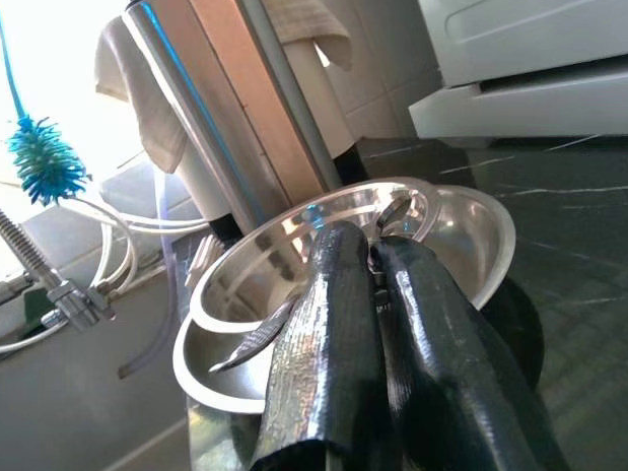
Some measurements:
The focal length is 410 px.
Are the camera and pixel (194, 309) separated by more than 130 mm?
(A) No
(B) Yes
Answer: B
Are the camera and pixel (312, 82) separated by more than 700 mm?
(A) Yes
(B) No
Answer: B
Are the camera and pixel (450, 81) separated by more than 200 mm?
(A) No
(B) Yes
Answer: B
